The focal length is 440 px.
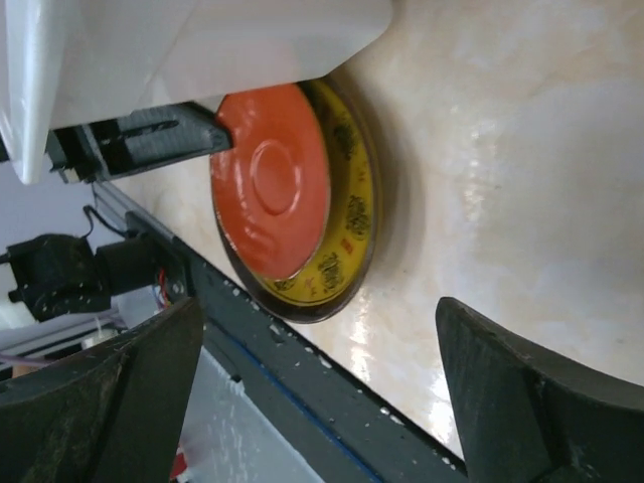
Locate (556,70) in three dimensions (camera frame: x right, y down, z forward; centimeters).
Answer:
(7.9, -5.7, 14.3)

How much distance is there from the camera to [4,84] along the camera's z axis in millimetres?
158

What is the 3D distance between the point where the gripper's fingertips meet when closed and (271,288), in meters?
0.164

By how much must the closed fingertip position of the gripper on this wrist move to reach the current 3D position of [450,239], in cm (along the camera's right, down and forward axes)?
(5.9, -2.2, 4.7)

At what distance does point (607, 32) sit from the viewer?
0.423ft

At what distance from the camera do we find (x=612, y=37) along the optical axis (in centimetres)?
12.9

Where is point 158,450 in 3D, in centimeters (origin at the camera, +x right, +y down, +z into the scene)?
(-4.0, 5.1, 10.6)

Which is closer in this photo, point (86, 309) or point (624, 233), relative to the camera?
point (624, 233)

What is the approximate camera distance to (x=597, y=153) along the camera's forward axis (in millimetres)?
140

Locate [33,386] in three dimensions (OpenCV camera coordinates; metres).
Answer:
(-0.049, 0.025, 0.074)

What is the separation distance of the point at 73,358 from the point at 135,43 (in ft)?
0.288

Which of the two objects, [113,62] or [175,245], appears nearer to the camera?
[113,62]

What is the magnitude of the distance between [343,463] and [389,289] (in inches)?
6.49

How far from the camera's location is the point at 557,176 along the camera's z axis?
0.152 metres

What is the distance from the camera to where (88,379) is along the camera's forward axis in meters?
0.078

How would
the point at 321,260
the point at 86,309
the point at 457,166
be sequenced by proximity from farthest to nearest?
the point at 86,309
the point at 321,260
the point at 457,166

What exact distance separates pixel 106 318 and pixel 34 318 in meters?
0.344

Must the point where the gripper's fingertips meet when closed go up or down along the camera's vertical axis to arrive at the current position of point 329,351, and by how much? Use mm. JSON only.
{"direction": "down", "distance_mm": 55}

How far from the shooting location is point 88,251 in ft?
1.608

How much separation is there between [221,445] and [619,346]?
52.2 cm

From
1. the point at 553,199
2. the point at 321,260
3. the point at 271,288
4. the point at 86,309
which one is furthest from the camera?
the point at 86,309

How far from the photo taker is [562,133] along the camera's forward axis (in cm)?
14.7

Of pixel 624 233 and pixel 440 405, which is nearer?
pixel 624 233

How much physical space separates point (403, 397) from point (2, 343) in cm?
72.0

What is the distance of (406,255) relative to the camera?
22.0cm

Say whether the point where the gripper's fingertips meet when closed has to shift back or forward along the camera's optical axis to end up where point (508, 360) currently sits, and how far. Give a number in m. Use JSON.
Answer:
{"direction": "back", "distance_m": 0.060}

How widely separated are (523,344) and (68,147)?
0.266 meters
